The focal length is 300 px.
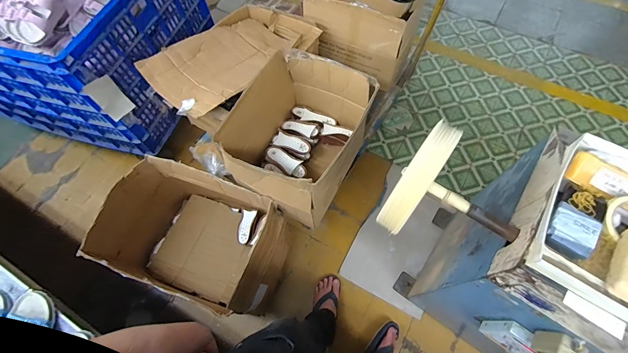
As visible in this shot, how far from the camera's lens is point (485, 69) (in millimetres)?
2079

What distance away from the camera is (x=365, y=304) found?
1486 mm

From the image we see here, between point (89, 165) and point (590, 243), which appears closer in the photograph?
point (590, 243)

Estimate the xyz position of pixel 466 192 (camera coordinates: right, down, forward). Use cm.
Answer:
(87.5, 9.0, 169.6)

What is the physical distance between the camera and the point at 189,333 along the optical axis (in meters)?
0.49

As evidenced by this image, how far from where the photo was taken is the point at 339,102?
135.7cm

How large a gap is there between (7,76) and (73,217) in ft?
2.64

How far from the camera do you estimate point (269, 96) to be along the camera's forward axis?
122.8 cm

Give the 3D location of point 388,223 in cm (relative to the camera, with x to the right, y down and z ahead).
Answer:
(17.2, 10.8, 69.0)

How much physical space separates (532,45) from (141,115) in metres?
2.64

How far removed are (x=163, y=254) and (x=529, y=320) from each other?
58.28 inches

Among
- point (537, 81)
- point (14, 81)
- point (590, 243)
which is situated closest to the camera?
point (590, 243)

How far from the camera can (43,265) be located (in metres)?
1.58

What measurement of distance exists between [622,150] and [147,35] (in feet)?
5.65

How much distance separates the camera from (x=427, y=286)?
1.20 m

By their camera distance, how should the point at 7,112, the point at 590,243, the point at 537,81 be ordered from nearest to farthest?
the point at 590,243
the point at 7,112
the point at 537,81

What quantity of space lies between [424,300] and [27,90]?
2.03 m

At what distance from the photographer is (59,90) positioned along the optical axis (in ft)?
4.17

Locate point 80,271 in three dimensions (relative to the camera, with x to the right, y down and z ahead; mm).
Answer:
(-1216, 495, 1614)

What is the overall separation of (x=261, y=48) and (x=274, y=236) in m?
0.88

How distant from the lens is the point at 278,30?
152.7 cm

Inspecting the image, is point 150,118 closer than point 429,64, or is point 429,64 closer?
point 150,118

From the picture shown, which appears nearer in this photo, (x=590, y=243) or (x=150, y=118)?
(x=590, y=243)
